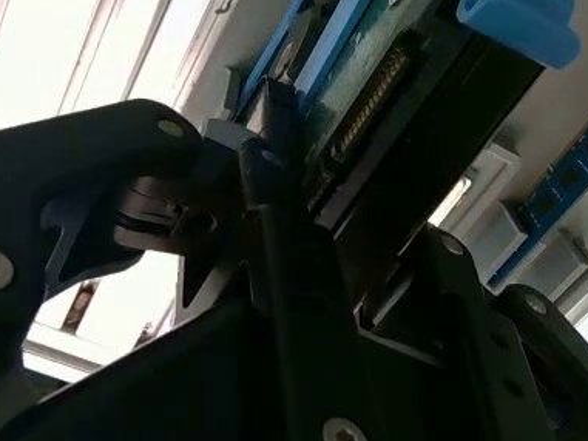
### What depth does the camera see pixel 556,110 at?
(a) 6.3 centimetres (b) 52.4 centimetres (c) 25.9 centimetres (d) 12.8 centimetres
c

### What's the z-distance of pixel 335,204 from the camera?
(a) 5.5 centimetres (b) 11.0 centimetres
b

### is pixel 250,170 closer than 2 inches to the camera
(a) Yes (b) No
b

